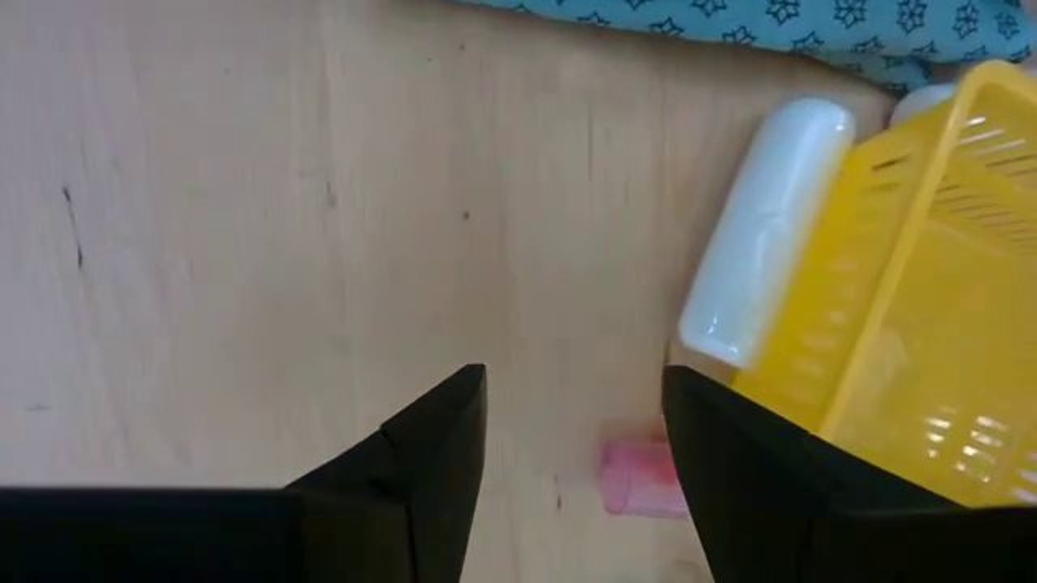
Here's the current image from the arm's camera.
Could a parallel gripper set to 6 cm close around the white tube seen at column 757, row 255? Yes.
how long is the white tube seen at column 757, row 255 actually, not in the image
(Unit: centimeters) 9.1
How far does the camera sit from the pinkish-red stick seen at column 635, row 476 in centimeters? 18.8
